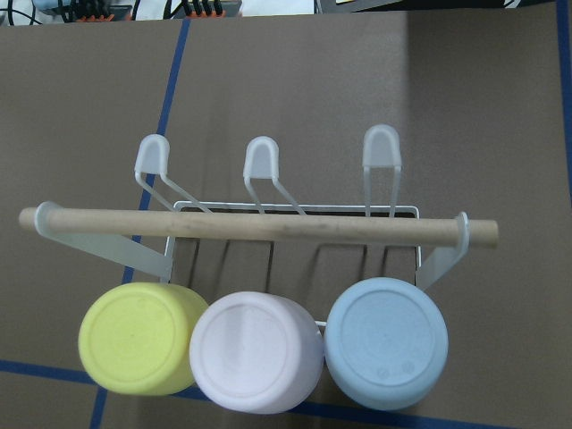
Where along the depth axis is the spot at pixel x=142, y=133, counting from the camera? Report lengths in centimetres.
About 44.6 centimeters.
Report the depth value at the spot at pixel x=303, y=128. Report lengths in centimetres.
41.8 centimeters, roughly.
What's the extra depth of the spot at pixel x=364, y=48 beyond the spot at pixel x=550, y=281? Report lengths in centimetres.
9.7 centimeters more distance.
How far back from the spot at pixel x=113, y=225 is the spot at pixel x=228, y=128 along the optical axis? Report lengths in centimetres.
I'd say 21.1 centimeters.
